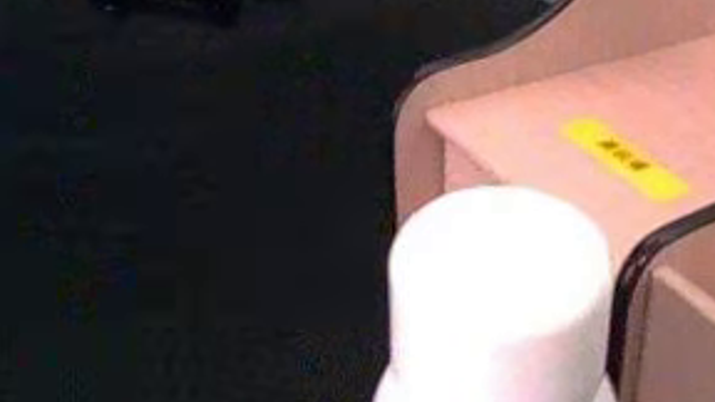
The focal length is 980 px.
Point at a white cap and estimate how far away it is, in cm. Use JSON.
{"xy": [500, 276], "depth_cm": 14.6}
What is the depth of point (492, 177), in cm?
29.2
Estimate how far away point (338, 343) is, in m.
0.346
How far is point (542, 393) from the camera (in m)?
0.147
